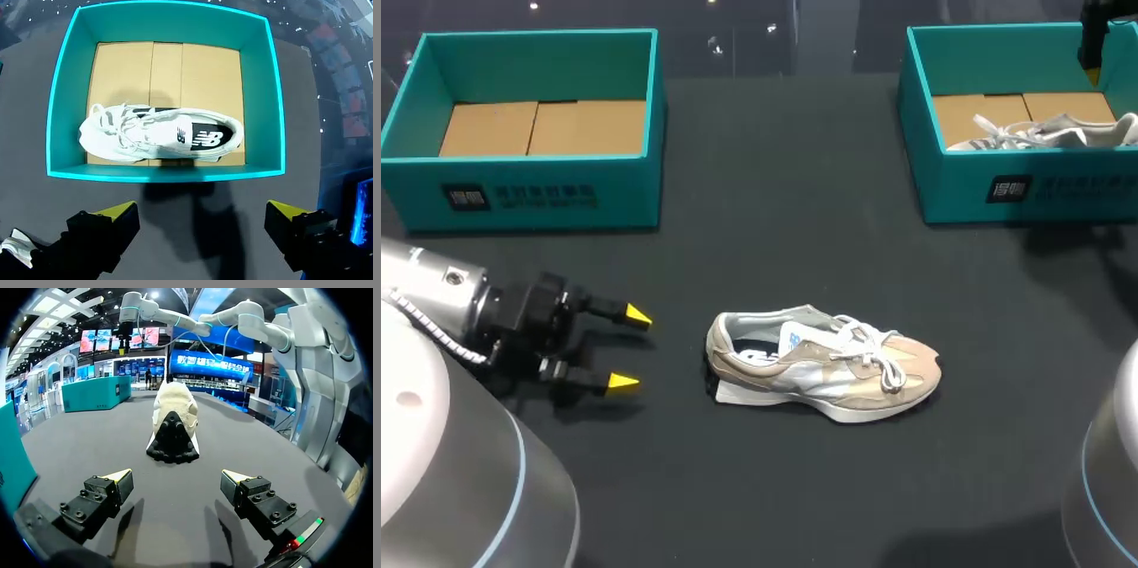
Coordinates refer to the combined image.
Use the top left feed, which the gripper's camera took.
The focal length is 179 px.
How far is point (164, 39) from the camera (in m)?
0.35
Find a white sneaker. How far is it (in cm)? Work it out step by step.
Location: (160, 133)
Edge pixels: (161, 108), (161, 158)
Span in the image = 158 - 108 = 50 px
Real span: about 7.7 cm
Distance = focal length * real span / span in the image = 179 * 7.7 / 50 = 27.6 cm
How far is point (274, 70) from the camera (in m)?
0.27
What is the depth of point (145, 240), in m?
0.34
